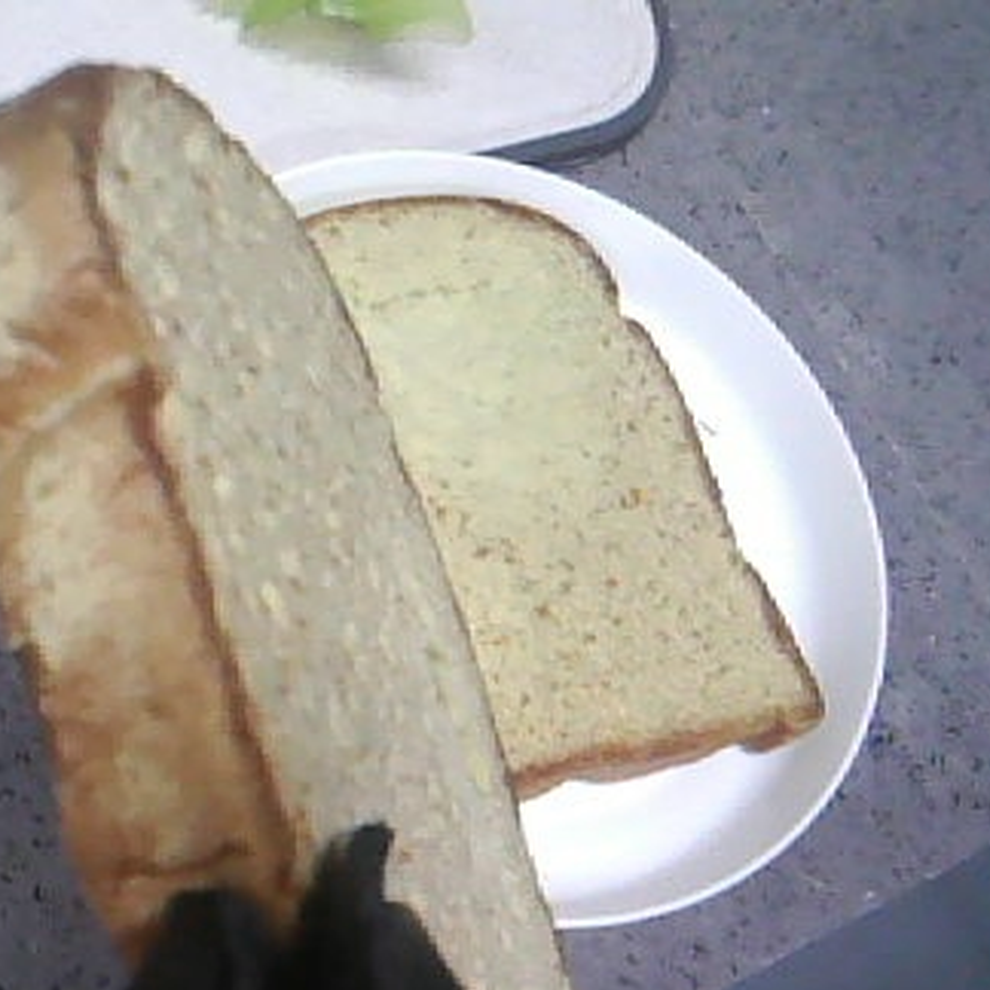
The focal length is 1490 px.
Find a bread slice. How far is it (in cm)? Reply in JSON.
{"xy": [634, 643], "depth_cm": 31.6}
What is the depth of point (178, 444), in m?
0.115
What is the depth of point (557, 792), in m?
0.315
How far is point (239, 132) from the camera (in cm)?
35.8
